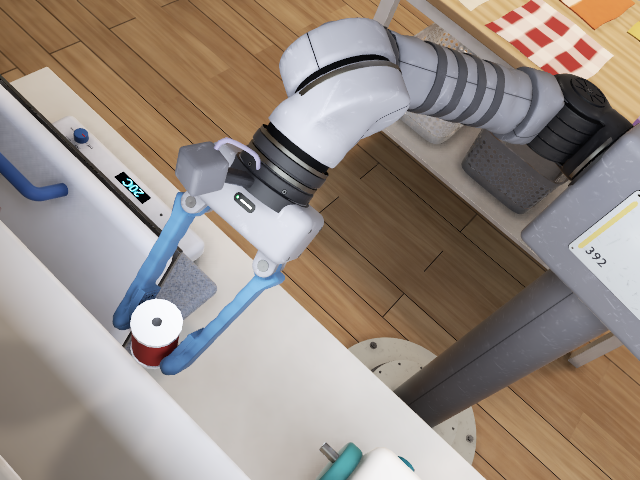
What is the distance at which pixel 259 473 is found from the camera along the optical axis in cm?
93.4

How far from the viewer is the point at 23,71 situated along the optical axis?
2163 mm

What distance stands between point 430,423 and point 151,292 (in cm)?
128.0

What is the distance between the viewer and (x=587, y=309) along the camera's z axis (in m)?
0.98

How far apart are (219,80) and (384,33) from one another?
83.98 inches

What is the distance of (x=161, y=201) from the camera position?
1.09m

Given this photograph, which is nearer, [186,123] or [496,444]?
[496,444]

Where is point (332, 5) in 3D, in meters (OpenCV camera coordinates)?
(0.064, -1.191, 2.886)

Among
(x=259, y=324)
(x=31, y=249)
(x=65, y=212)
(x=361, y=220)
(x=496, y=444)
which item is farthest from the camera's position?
(x=361, y=220)

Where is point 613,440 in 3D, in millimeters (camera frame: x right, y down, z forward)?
(1046, 714, 2024)

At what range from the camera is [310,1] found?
112.39 inches

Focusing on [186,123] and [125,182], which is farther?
[186,123]

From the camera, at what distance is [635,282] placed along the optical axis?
84.9cm

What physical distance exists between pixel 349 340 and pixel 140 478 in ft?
4.97

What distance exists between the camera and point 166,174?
2.10 m

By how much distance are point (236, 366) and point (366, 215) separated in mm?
1318

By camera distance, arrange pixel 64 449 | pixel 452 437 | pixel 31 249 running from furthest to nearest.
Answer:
1. pixel 452 437
2. pixel 31 249
3. pixel 64 449

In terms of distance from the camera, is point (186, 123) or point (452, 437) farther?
point (186, 123)

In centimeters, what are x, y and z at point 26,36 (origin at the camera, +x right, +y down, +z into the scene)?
(-116.5, -80.7, 225.4)

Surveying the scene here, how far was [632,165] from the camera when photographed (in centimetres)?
77.4

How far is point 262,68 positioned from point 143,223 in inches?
76.03

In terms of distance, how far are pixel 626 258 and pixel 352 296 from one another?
1.26m

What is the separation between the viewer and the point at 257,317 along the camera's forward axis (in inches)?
42.30
